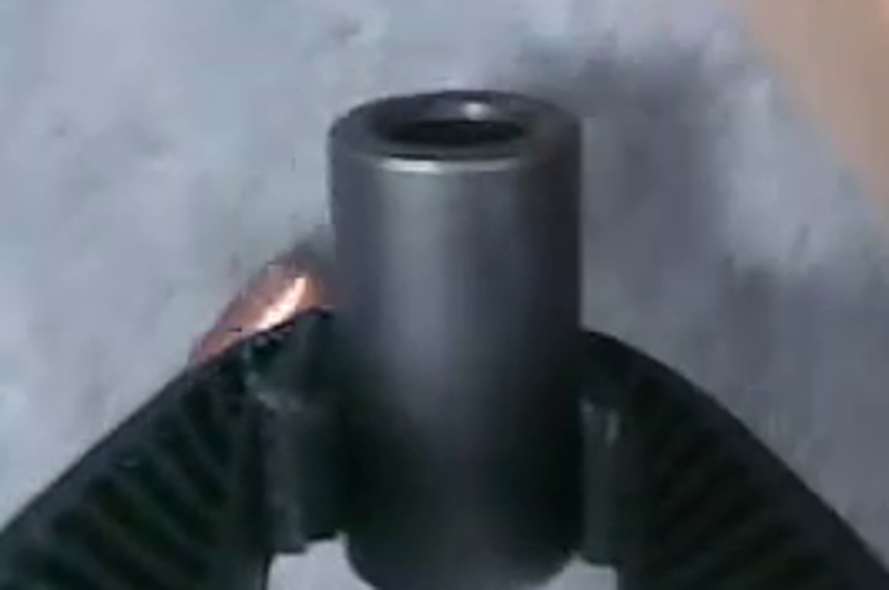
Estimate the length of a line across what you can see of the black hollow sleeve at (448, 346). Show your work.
True size: about 1.8 cm
Edges: (333, 346), (578, 346)
Size in the image = 578 - 333 = 245 px
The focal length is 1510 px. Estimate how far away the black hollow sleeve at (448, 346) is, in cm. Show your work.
Depth = focal length * true size / size in the image = 1510 * 1.8 / 245 = 11.1 cm
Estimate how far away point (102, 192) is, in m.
0.135
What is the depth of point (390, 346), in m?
0.107
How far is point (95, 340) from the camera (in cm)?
14.0
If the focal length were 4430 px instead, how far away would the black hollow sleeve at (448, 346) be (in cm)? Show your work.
Depth = focal length * true size / size in the image = 4430 * 1.8 / 245 = 32.5 cm
